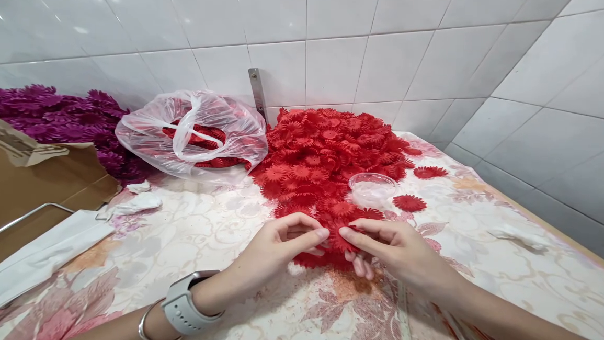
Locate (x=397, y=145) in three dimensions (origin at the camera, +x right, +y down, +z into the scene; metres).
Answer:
(0.203, -0.070, 0.374)

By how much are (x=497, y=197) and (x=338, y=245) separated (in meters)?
0.346

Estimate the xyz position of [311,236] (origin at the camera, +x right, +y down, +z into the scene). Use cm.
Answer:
(0.9, 8.9, 17.4)

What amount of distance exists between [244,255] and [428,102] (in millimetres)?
702

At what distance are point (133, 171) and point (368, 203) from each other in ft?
1.806

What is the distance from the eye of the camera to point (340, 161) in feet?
1.132

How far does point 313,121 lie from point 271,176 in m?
0.180

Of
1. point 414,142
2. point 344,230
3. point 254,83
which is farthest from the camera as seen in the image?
point 414,142

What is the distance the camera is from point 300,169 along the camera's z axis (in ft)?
1.037

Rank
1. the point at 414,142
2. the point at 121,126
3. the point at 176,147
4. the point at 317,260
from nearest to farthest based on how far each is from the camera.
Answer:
the point at 317,260
the point at 176,147
the point at 121,126
the point at 414,142

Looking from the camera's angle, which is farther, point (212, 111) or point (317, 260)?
point (212, 111)

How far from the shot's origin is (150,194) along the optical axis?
0.335 metres

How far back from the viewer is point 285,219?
0.195 m

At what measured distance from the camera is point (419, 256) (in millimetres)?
160

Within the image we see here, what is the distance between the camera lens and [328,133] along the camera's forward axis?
360 millimetres

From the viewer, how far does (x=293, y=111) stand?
0.343 m

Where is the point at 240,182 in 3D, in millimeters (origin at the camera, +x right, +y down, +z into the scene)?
(-139, 38, 364)

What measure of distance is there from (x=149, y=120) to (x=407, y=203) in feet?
1.738

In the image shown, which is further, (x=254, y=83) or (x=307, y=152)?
(x=254, y=83)

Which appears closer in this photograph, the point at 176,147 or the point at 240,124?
the point at 176,147

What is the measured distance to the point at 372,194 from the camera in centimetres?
27.9

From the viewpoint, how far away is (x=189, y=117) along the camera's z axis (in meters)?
0.276

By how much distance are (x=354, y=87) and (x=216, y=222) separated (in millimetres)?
576
